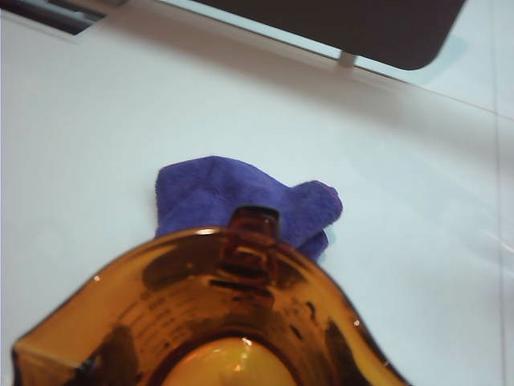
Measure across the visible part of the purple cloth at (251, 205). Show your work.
Physical size ≈ 14.7 cm
Opposite edges: (156, 191), (335, 218)
Apparent size = √((335 - 156)² + (218 - 191)²) = 181 px
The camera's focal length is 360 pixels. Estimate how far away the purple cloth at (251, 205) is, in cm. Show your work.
Distance from the camera = focal length × physical size / apparent size = 360 × 14.7 / 181 = 29.2 cm
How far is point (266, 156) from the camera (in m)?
0.37
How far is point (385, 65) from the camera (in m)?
0.51
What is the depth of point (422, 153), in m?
0.40
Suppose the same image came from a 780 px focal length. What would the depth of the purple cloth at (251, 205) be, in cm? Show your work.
Distance from the camera = focal length × physical size / apparent size = 780 × 14.7 / 181 = 63.3 cm
